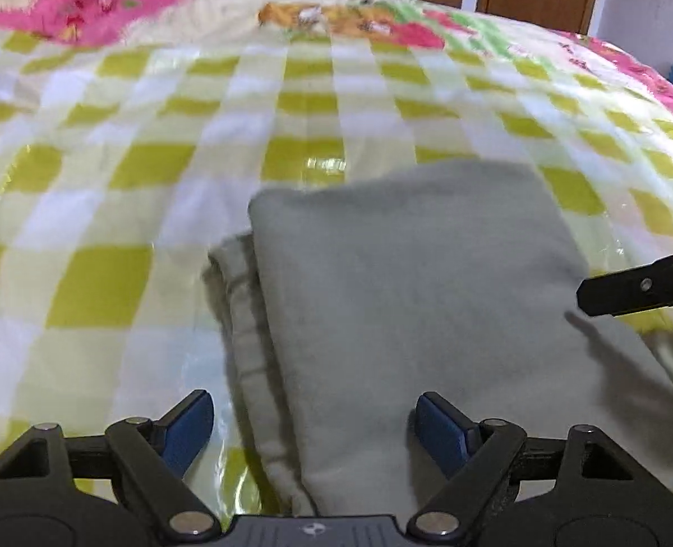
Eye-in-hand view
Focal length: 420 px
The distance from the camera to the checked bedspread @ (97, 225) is 0.23 metres.
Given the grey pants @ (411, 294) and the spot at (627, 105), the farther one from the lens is the spot at (627, 105).
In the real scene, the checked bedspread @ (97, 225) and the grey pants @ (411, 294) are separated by 0.19 metres, point to point.
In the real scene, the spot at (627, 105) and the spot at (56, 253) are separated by 0.73 metres, point to point.
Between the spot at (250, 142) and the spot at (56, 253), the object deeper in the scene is the spot at (250, 142).
